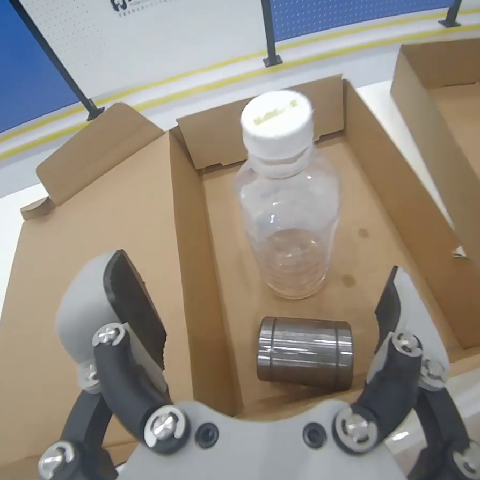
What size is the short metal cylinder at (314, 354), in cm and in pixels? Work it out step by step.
Physical span ≈ 6.9 cm
Opposite edges: (257, 351), (353, 357)
Span in the image = √((353 − 257)² + (357 − 351)²) = 96 px
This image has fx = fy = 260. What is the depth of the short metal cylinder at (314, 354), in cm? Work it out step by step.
Depth = focal length × physical span / span in the image = 260 × 6.9 / 96 = 18.7 cm
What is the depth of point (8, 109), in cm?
180.2
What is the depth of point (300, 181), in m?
0.127
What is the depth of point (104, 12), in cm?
146.4
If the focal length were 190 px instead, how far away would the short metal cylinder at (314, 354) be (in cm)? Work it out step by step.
Depth = focal length × physical span / span in the image = 190 × 6.9 / 96 = 13.7 cm
